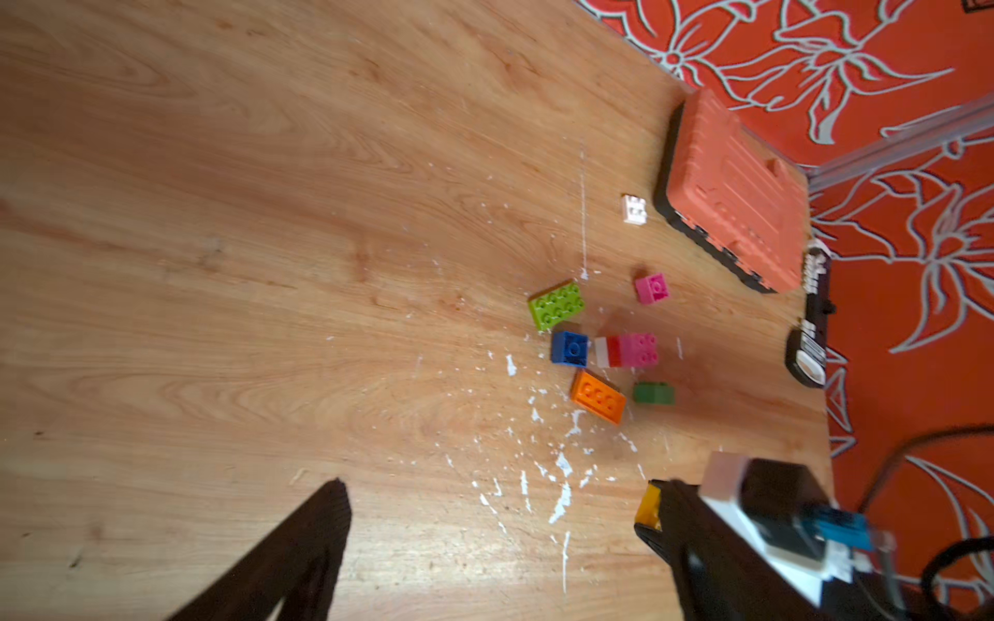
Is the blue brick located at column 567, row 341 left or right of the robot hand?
For the blue brick located at column 567, row 341, it's right.
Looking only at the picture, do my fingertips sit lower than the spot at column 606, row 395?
Yes.
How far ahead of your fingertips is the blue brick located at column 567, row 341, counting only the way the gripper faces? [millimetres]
Approximately 247 millimetres.
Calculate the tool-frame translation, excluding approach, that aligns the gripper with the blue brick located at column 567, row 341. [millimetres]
To center the blue brick located at column 567, row 341 on the tool axis, the gripper moves 69 millimetres to the right and 114 millimetres down.
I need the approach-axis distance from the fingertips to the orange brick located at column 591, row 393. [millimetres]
That'd be 229 millimetres.
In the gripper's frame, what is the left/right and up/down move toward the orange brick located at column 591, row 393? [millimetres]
The gripper should go 96 millimetres to the right and 164 millimetres down.
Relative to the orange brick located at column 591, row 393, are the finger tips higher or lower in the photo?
The finger tips are lower in the photo.
